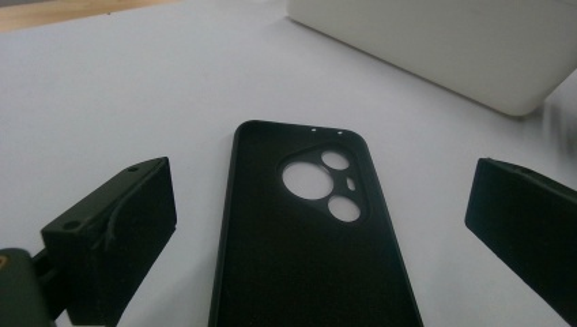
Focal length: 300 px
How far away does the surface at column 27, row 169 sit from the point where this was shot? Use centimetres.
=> 13.9 cm
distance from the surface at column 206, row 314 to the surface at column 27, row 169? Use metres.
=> 0.111 m
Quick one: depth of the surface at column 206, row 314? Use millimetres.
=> 109 mm
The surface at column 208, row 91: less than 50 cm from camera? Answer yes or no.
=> yes
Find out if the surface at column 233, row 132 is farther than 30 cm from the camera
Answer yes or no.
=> no
